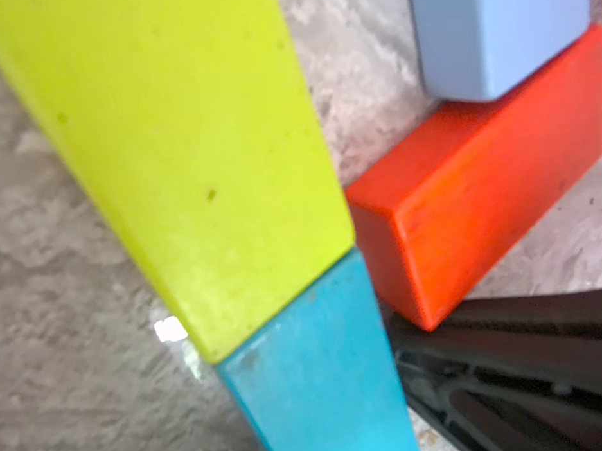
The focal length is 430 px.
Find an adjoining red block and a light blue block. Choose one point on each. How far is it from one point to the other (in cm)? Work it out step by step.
Adjoining red block: pixel (451, 197), depth ≈ 7.7 cm
Light blue block: pixel (310, 376), depth ≈ 7.3 cm
Offset across the image ≈ 3.8 cm
Depth offset = 7.7 - 7.3 = 0.4 cm
Straight-line distance = √(offset across the image² + depth offset²) = √(3.8² + 0.4²) = 3.8 cm
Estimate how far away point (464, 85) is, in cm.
7.6
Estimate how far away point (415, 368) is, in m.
0.092
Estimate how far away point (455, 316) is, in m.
0.091
